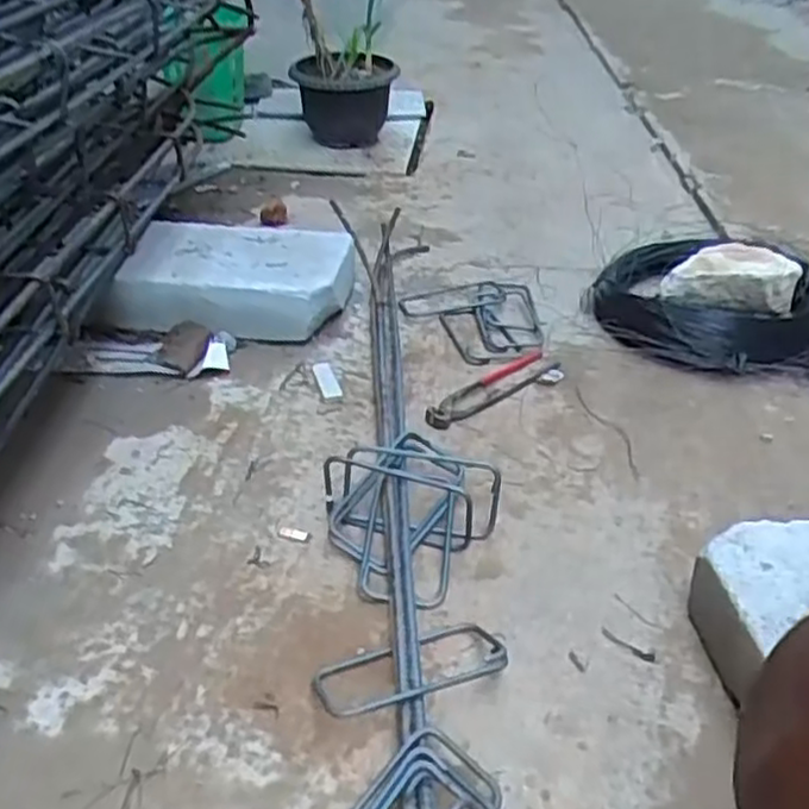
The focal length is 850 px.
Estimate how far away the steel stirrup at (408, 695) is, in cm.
65.6
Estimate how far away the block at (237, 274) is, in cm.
113.1
